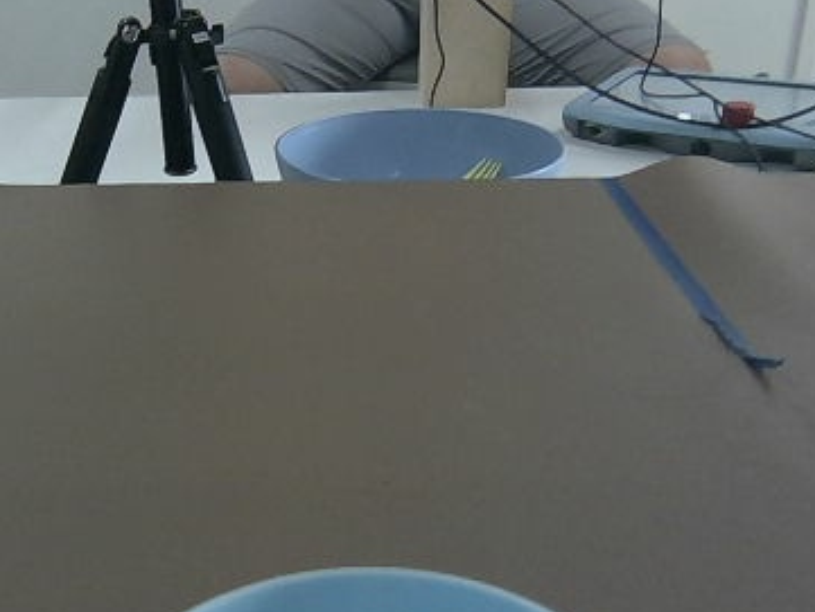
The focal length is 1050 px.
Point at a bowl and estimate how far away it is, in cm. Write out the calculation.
Pixel: (400, 143)
Edges: (276, 144), (563, 144)
Size in the image = 563 - 276 = 287 px
Real size ≈ 19.7 cm
Depth = focal length · real size / size in the image = 1050 · 19.7 / 287 = 72.1 cm
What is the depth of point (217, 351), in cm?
43.0
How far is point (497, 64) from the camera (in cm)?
115.5
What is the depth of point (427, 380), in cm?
40.3
